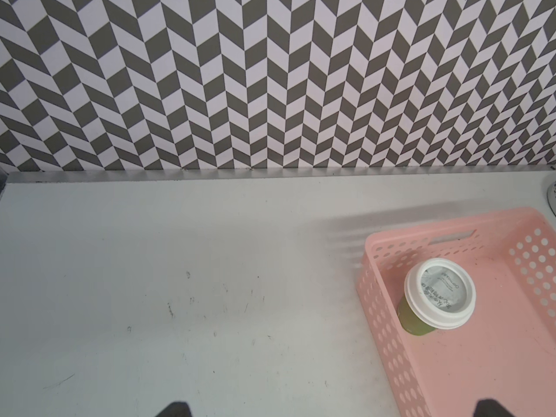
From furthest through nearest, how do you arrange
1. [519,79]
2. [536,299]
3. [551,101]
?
[551,101], [519,79], [536,299]

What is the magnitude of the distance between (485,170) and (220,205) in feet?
1.629

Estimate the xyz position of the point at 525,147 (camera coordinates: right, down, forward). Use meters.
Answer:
(0.462, -0.108, 0.507)

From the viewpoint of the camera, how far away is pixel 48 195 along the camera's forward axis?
426 mm

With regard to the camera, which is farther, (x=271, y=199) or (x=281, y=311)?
(x=271, y=199)

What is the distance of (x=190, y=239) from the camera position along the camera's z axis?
15.48 inches

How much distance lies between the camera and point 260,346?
314 mm

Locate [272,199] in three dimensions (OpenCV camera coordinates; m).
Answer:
(-0.004, -0.009, 0.445)

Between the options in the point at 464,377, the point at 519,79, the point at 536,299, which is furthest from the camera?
the point at 519,79

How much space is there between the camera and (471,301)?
266 mm

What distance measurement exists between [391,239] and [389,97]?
21.1cm

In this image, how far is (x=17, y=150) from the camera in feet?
1.413

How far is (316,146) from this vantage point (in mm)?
467

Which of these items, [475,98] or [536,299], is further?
[475,98]

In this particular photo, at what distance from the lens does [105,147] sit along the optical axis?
0.440 m

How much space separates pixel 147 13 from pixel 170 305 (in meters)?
0.283

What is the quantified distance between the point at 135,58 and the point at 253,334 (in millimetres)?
313

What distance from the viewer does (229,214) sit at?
1.386 ft

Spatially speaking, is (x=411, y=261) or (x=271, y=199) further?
(x=271, y=199)

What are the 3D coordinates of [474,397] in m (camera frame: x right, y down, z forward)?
(0.219, 0.197, 0.285)

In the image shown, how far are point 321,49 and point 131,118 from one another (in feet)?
0.823

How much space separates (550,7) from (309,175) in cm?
36.3

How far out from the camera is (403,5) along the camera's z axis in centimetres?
33.4
